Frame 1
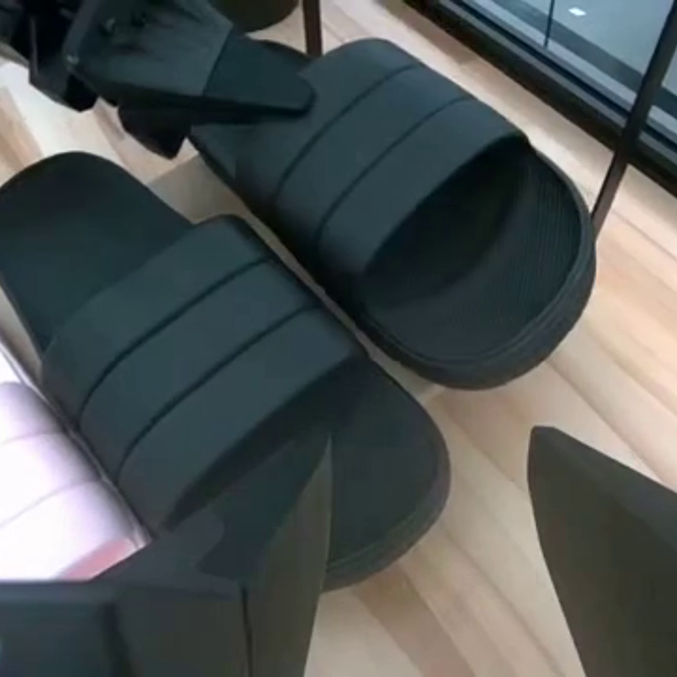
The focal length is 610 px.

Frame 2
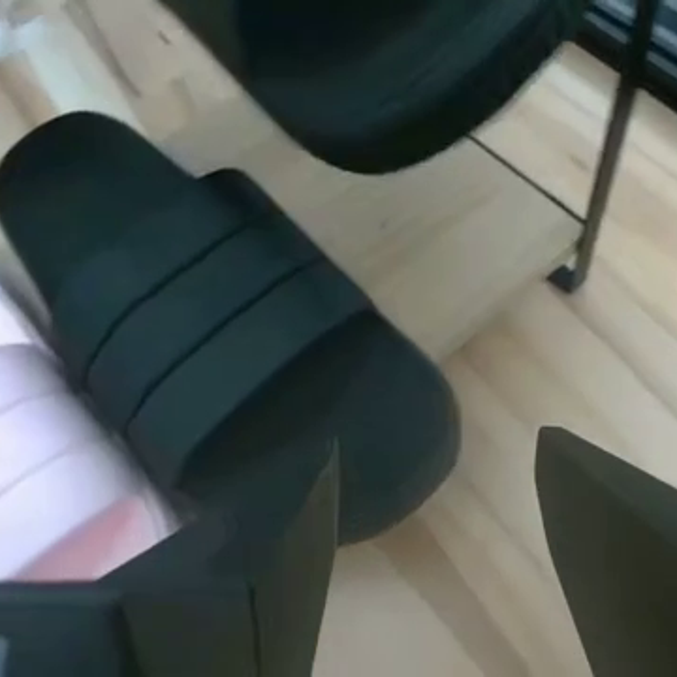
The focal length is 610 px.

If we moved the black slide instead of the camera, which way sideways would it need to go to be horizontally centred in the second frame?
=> right
